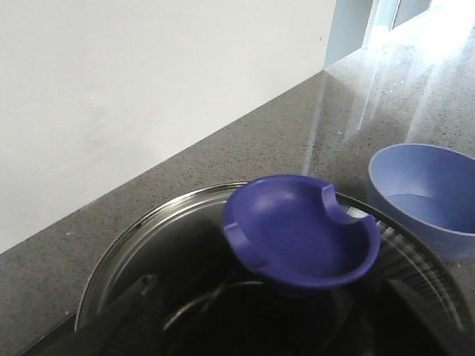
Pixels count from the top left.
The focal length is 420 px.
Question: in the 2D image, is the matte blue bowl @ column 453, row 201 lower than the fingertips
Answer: no

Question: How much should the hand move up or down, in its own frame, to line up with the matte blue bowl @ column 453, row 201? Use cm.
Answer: down 10.9 cm

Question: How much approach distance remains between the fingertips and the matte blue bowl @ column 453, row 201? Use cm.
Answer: 34.2 cm

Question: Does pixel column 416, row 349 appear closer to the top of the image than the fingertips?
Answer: no

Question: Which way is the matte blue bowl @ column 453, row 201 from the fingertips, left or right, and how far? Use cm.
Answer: right 20.7 cm

